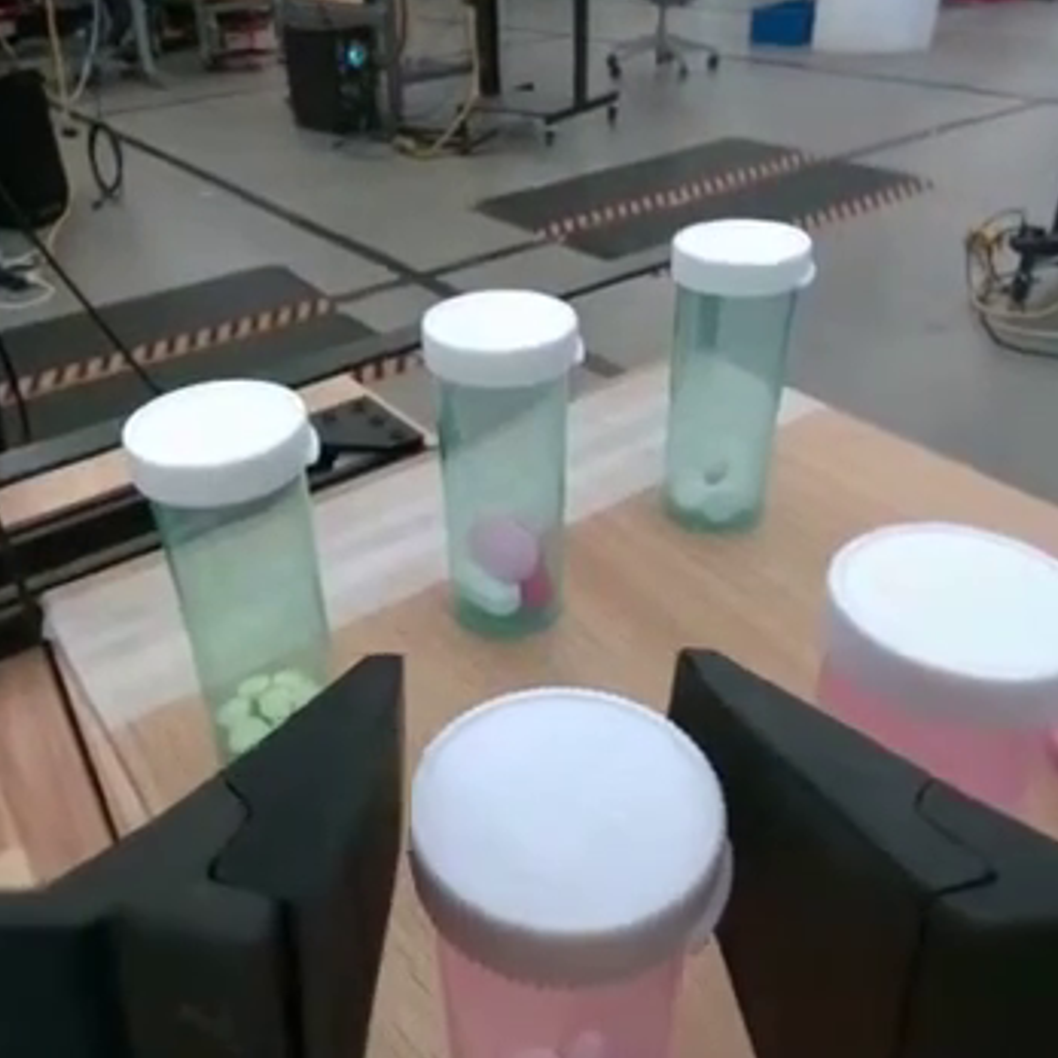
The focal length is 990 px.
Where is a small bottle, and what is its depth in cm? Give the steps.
Position in the image: (745, 260)
Opposite edges: (735, 530), (745, 222)
Size in the image = √((745 - 735)² + (530 - 222)²) = 308 px
Actual size ≈ 6.4 cm
Depth = focal length × actual size / size in the image = 990 × 6.4 / 308 = 20.6 cm
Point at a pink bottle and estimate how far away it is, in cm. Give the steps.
Position in the image: (568, 815)
Opposite edges: (416, 879), (727, 879)
Size in the image = 727 - 416 = 311 px
Actual size ≈ 2.4 cm
Depth = focal length × actual size / size in the image = 990 × 2.4 / 311 = 7.6 cm
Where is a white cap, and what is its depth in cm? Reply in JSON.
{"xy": [968, 617], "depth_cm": 9.8}
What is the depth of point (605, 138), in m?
4.19
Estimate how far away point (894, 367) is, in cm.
238.7
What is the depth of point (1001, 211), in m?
3.19
